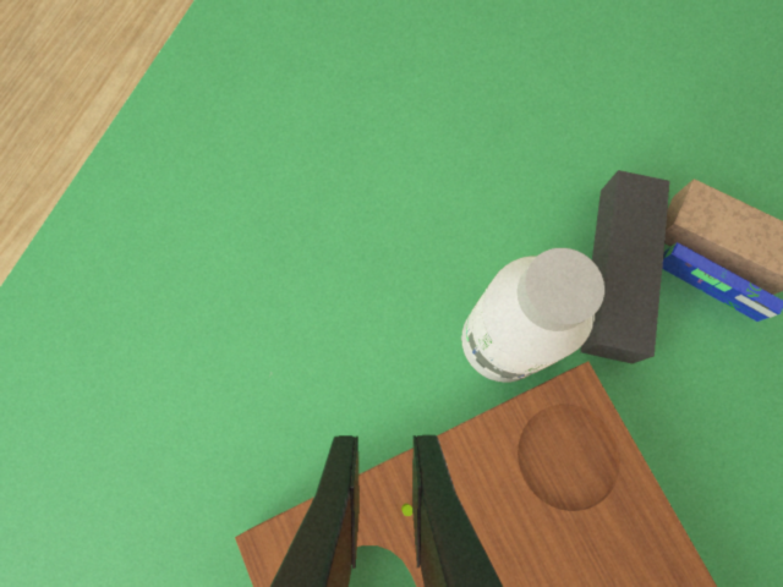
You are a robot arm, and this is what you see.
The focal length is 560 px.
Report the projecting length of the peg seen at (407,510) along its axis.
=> 1.1 cm.
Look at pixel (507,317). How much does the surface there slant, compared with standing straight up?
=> 26°.
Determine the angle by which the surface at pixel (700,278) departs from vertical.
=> 1°.
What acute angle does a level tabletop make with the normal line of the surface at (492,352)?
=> 0°.
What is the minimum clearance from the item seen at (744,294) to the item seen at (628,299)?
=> 0.7 cm.
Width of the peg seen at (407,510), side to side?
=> 0.5 cm.
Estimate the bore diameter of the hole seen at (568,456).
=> 4.9 cm.
